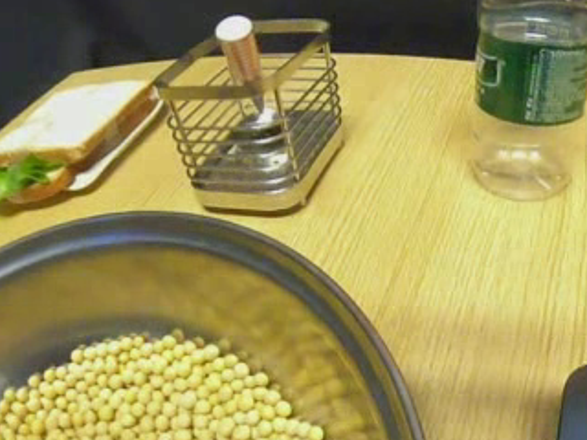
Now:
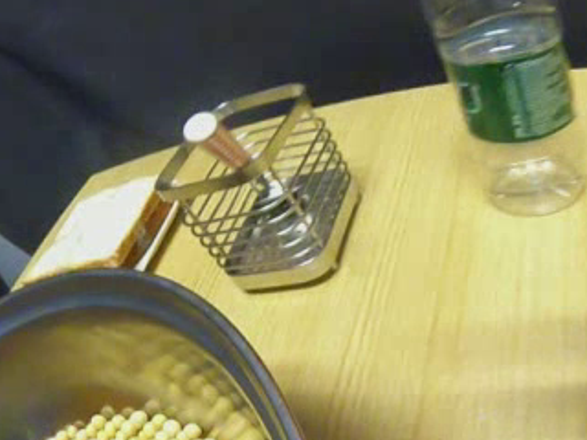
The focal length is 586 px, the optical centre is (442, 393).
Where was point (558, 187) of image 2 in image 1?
[541, 179]
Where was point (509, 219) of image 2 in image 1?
[487, 196]
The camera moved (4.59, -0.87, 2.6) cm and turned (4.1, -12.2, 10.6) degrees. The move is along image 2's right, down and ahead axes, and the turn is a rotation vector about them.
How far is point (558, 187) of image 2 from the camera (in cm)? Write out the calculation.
Match in image 1: (541, 179)
Lens distortion: too large to triangulate
Depth ≈ 30.8 cm
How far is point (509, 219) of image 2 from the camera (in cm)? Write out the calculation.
Match in image 1: (487, 196)
Lens distortion: too large to triangulate
Depth ≈ 32.3 cm
